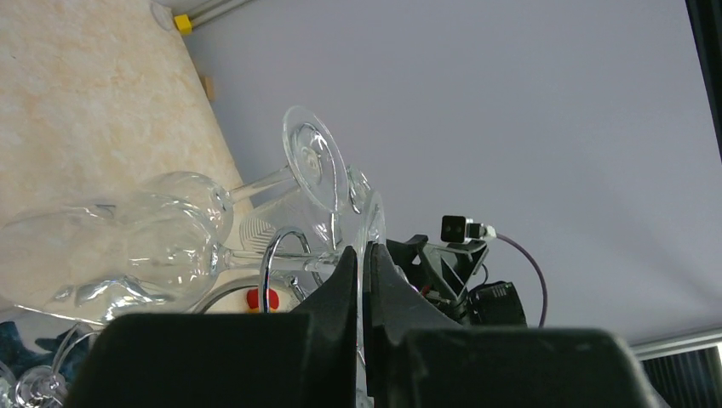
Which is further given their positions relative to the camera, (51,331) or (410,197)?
(410,197)

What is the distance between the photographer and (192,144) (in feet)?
2.226

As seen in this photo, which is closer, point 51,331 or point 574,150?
point 51,331

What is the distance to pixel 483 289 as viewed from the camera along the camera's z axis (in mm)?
519

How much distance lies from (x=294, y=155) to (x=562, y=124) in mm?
688

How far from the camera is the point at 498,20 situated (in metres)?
0.715

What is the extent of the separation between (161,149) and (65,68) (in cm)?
16.1

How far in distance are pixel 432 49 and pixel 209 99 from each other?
0.508 metres

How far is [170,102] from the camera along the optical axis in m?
0.654

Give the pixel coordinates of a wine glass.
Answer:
[119, 251]

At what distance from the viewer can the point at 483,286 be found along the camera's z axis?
52.5 cm

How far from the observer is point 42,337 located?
1.105ft

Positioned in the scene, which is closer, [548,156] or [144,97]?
[144,97]

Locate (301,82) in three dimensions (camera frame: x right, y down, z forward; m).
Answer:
(-0.144, -0.270, 0.811)

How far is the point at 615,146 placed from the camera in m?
0.732

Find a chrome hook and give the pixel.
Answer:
(271, 255)

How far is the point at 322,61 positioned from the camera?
0.794 meters

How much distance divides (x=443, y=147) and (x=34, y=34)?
67.3cm

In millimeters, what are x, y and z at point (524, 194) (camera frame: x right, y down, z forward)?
(336, -21, 785)
